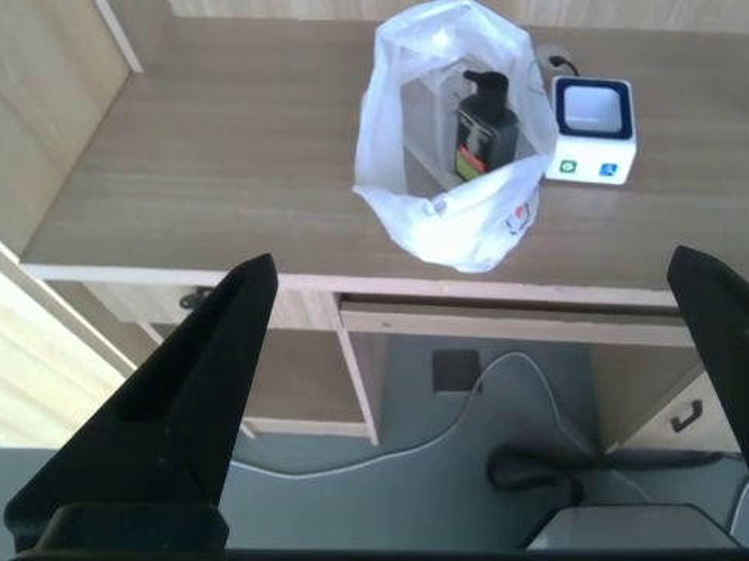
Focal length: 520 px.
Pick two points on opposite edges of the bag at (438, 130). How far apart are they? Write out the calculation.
Real size ~ 19.9 cm
Opposite edges: (361, 114), (553, 154)
Size in pixels = sqrt((553 - 361)**2 + (154 - 114)**2) = 196 px
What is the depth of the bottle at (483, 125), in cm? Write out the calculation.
Real size ~ 6.2 cm
Opposite edges: (458, 124), (517, 128)
Size in pixels = sqrt((517 - 458)**2 + (128 - 124)**2) = 59 px
Distance = focal length * real size / size in pixels = 520 * 6.2 / 59 = 54.6 cm
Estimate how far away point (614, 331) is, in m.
0.618
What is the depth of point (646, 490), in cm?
109.3
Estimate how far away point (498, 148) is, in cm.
51.8
